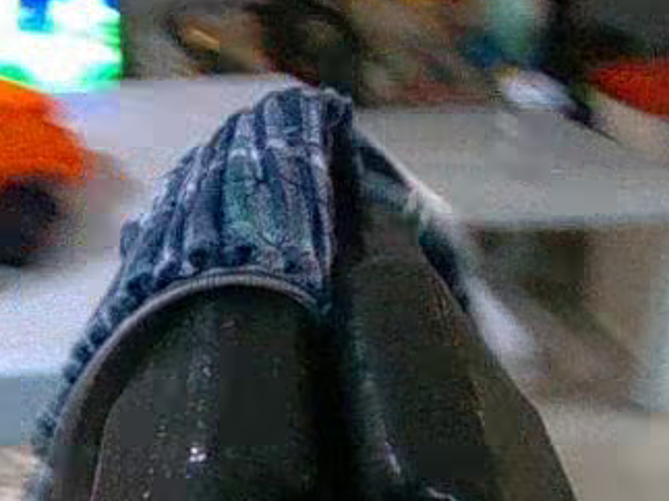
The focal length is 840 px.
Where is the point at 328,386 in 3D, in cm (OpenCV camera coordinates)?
(-0.1, 1.1, 6.7)

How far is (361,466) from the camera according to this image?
6.2 cm

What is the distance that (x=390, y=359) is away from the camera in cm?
6.5

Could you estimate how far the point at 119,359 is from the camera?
0.067 metres

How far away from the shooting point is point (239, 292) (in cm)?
6.8

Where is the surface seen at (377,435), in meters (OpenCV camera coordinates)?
(0.003, 0.013, 0.061)

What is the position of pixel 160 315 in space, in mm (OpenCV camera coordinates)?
(-14, 5, 68)

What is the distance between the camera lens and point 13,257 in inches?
18.81

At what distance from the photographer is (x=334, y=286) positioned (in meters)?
0.075

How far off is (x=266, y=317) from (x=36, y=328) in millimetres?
377

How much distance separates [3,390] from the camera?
0.385 meters

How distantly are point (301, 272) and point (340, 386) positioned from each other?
0.011 metres

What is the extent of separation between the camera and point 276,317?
6.6 cm

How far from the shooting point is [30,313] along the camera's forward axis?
425 millimetres
